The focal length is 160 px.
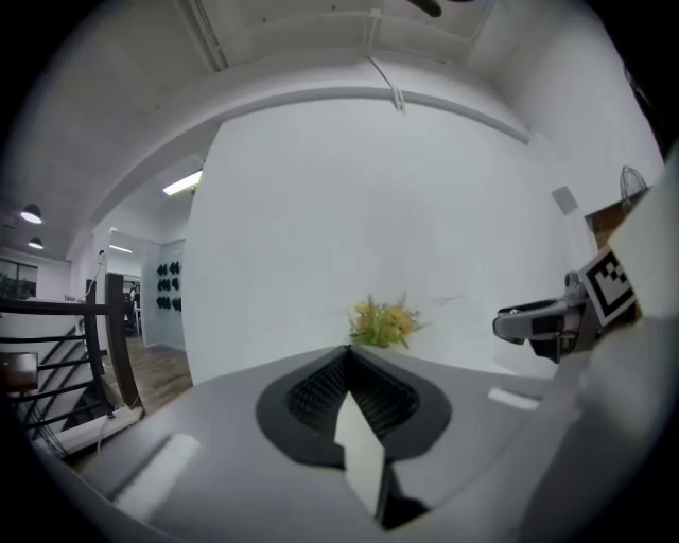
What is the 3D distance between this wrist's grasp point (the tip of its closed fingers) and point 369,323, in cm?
25.8

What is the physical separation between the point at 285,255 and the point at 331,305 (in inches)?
8.66

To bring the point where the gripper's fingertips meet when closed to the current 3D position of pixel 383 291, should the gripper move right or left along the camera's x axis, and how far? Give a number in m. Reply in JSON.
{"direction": "right", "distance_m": 0.125}

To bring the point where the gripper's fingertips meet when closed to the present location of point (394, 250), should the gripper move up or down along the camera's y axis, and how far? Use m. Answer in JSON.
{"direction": "up", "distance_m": 0.116}

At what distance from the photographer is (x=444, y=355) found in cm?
44.4

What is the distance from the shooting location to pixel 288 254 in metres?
0.504

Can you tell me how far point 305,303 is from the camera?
0.480 metres

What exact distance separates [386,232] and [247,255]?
0.478 meters

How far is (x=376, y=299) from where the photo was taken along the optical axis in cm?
47.8

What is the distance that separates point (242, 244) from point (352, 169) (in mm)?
492

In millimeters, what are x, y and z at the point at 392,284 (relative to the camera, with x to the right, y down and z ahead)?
(161, 46, 484)

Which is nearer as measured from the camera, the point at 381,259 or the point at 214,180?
the point at 381,259

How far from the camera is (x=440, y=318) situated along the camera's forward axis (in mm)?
463

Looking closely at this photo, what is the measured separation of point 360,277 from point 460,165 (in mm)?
704

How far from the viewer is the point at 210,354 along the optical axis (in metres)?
0.456

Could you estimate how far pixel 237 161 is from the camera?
57.2cm

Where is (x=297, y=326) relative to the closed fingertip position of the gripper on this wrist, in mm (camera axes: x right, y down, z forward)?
(-140, 120, 361)

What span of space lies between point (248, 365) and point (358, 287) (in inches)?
17.85

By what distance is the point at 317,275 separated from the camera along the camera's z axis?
492 mm

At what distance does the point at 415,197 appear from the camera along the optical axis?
52.5 cm

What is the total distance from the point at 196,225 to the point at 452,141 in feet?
4.144

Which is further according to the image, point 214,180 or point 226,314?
point 214,180

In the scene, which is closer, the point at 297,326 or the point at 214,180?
the point at 297,326

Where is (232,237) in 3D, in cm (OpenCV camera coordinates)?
(-39.5, -12.2, 51.8)

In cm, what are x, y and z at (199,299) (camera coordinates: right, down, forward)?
(-53.2, 11.2, 48.7)
